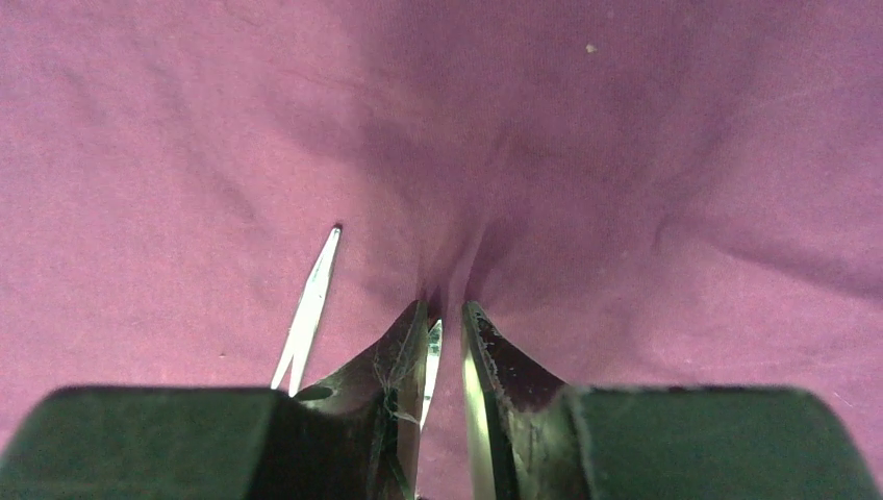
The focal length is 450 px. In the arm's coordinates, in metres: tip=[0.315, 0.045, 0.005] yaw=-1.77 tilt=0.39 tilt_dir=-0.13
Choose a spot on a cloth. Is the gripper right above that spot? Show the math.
Cloth: at (589, 164)
Spot straight below the gripper: (443, 309)
Gap right in the picture ≈ 0.041 m
Gap up in the picture ≈ 0.050 m
Picture right, in the arm's axes = (cos(yaw), sin(yaw)) = (cos(-1.77), sin(-1.77)) = (-0.198, -0.980)
Picture up, in the arm's axes = (-sin(yaw), cos(yaw)) = (0.980, -0.198)
Move = gap right × picture right + gap up × picture up = 0.041 × (-0.198, -0.980) + 0.050 × (0.980, -0.198) = (0.041, -0.050) m
Target = tip + move = (0.315, 0.045) + (0.041, -0.050) = (0.356, -0.005) m
Length of the move = √(0.041² + (-0.050)²) = 0.065 m
Lined up (within 0.02 m)? 0.065 ≥ 0.02, so no
